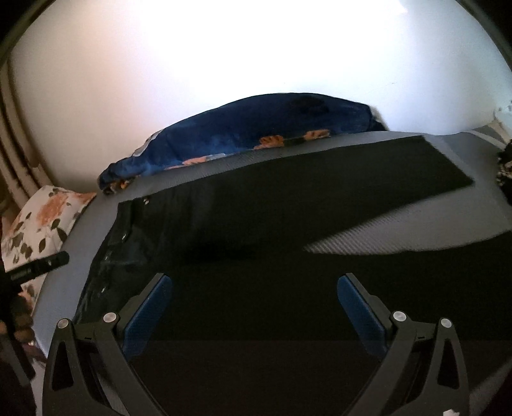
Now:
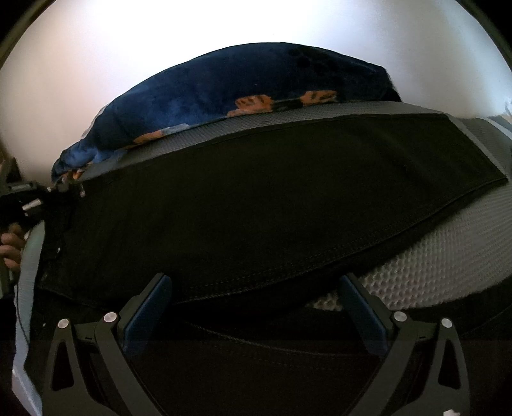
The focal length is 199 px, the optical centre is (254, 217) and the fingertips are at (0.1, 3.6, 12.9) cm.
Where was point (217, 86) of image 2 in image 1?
[245, 128]
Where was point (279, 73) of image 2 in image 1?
[288, 119]
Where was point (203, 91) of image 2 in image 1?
[236, 131]
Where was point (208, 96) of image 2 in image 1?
[240, 134]
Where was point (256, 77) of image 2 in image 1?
[272, 122]
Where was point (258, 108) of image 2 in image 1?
[274, 144]
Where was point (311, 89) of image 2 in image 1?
[310, 129]
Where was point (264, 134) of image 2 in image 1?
[279, 164]
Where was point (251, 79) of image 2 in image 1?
[269, 124]
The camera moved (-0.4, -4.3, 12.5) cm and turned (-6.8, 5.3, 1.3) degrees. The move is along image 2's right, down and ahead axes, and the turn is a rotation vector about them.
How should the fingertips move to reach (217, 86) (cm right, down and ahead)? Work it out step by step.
In image 1: (245, 128)
Lens distortion: too large to triangulate
Depth by eye ~ 23.8 cm
Right of the camera ~ -5.4 cm
Down from the camera ~ -18.9 cm
From the fingertips = (right, down, depth) - fingertips = (-5.4, -18.9, 23.8) - (0.1, 3.6, 12.9) = (-5.5, -22.5, 10.9) cm
Between the fingers? no
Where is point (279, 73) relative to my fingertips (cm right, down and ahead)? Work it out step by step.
In image 1: (288, 119)
Lens distortion: too large to triangulate
Depth by eye ~ 22.7 cm
Right of the camera ~ 3.6 cm
Down from the camera ~ -20.5 cm
From the fingertips = (right, down, depth) - fingertips = (3.6, -20.5, 22.7) - (0.1, 3.6, 12.9) = (3.5, -24.1, 9.8) cm
Between the fingers? no
